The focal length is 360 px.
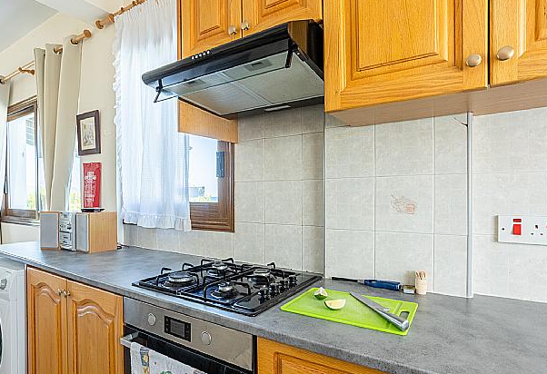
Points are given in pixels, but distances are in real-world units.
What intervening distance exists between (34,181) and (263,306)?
3580mm

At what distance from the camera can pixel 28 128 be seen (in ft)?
12.5

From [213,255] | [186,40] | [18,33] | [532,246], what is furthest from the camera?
[18,33]

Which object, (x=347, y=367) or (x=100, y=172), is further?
(x=100, y=172)

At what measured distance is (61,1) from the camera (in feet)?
7.33

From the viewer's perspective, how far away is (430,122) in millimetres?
1292

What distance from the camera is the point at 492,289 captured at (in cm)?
120

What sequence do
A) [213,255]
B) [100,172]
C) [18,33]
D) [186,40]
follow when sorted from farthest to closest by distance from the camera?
[18,33]
[100,172]
[213,255]
[186,40]

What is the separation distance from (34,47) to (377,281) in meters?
3.73

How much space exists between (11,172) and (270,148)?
377cm

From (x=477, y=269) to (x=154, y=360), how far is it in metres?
1.17

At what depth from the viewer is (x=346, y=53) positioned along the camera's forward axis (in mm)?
1116

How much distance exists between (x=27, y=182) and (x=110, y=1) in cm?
246

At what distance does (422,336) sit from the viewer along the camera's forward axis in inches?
35.7

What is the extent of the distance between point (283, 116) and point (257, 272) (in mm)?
733

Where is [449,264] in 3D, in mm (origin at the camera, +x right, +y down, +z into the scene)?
(609, 270, 1245)

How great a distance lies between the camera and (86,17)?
8.05 ft

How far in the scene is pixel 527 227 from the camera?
1139mm

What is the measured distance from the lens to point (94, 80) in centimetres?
261

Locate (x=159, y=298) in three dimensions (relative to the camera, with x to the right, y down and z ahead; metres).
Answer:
(-0.40, 0.39, 1.24)

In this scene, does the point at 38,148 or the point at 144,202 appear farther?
the point at 38,148

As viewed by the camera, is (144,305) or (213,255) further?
(213,255)

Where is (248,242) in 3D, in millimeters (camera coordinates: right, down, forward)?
(-128, 286, 1820)
